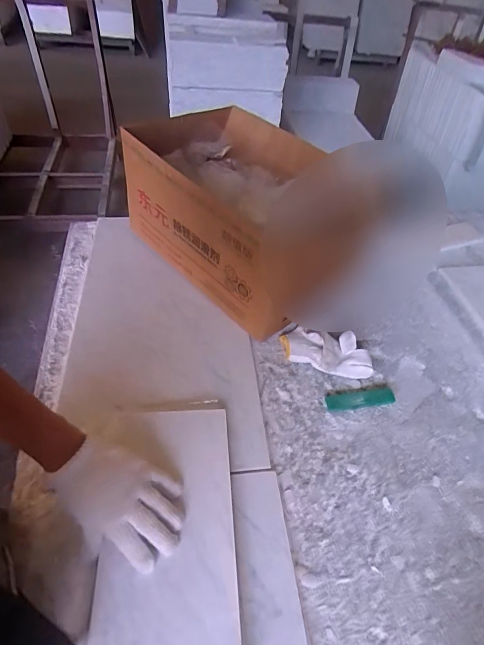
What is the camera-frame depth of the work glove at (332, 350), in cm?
63.6
